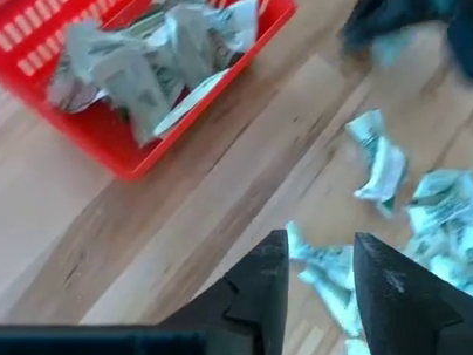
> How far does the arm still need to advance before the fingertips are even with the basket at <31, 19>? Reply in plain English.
132mm along the approach axis.
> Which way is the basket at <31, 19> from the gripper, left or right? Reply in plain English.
left
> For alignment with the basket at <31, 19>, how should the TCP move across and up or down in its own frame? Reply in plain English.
The gripper should go 156mm to the left and 72mm up.
